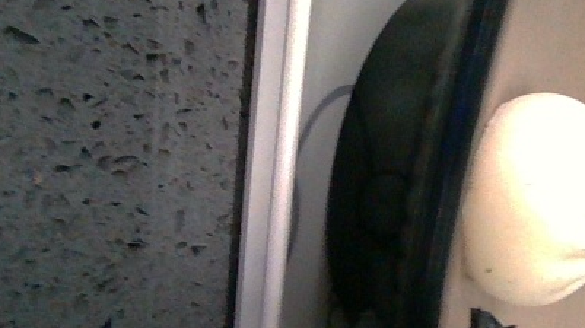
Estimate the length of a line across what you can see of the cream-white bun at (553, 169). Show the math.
Physical size ≈ 5.5 cm
Opposite edges: (531, 305), (566, 96)
Size in pixels = √((566 - 531)² + (305 - 96)²) = 212 px
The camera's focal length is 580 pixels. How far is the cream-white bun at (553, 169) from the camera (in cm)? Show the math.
Depth = focal length × physical size / size in pixels = 580 × 5.5 / 212 = 15.0 cm
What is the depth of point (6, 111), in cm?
7.2
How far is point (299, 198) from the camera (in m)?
0.124
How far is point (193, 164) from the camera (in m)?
0.103
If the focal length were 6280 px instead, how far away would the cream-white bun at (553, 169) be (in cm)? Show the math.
Depth = focal length × physical size / size in pixels = 6280 × 5.5 / 212 = 162.9 cm
